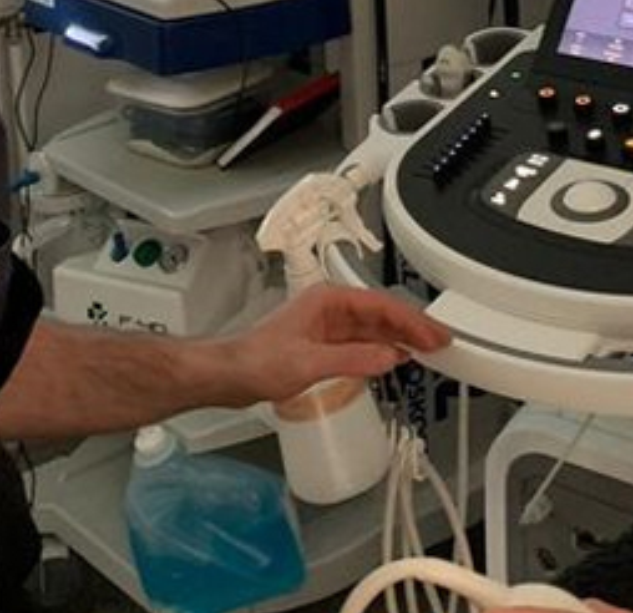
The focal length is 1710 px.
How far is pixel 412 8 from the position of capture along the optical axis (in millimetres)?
2176

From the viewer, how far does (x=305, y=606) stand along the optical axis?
7.73ft

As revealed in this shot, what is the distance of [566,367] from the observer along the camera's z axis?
4.21 feet

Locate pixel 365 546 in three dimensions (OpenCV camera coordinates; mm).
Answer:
(63, 313, 2268)

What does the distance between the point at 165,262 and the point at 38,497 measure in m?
0.42

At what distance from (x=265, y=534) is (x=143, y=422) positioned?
770mm

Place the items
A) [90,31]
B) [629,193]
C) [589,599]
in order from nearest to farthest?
[589,599] < [629,193] < [90,31]

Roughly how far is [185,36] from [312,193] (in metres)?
0.58

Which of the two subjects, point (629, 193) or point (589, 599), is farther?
point (629, 193)

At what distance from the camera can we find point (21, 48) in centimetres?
259

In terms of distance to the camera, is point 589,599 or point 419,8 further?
point 419,8

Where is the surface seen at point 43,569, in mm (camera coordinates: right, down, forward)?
(-378, 363, 2394)

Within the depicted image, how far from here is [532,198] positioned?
1.43m

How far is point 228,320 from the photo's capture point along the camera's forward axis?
222cm

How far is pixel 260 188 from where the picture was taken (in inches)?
83.3

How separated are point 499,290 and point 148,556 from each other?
104 cm

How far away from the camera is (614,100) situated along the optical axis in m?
1.52

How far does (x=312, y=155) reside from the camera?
2.20 meters

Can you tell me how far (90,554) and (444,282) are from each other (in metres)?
1.07

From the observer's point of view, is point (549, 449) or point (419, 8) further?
point (419, 8)

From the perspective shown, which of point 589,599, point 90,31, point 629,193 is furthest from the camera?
point 90,31

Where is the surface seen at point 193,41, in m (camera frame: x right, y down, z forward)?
(-0.15, -0.31, 2.00)

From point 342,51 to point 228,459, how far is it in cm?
57
